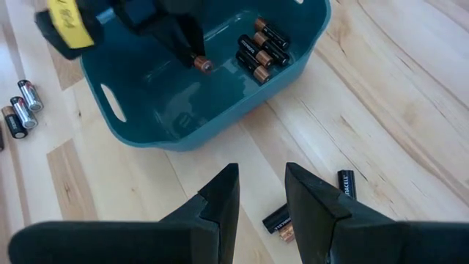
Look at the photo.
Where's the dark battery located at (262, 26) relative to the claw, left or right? Right.
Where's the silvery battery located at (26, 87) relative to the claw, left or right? Left.
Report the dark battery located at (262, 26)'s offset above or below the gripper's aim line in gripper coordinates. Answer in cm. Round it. Up by 8 cm.
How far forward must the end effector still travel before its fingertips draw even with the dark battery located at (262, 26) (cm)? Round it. 20 cm.
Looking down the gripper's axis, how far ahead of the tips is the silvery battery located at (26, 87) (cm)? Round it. 22 cm.
